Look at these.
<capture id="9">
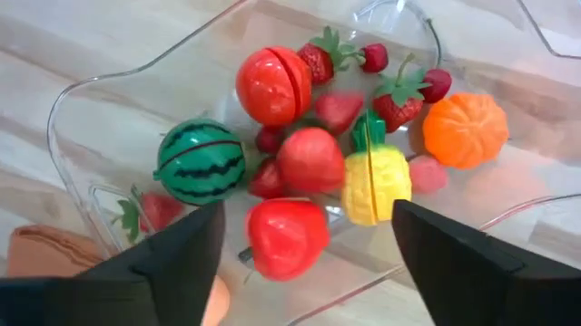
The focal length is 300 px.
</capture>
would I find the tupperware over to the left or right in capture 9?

left

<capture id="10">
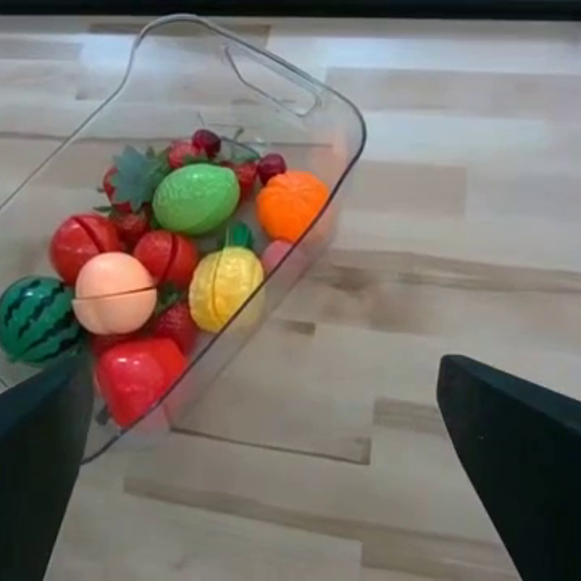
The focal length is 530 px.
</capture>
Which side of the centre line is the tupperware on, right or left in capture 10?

left

